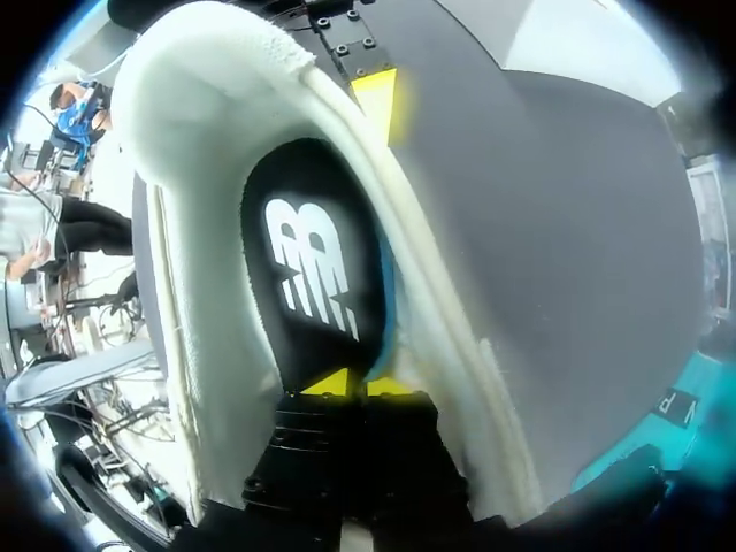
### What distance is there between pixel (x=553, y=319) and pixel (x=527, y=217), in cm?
6.1 cm

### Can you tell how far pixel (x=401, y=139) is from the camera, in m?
0.118 m

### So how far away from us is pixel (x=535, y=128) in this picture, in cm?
10.1 cm

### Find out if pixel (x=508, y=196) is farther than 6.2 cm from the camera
yes

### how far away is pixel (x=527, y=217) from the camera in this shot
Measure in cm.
10.8 cm

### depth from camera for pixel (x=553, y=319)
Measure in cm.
10.8 cm

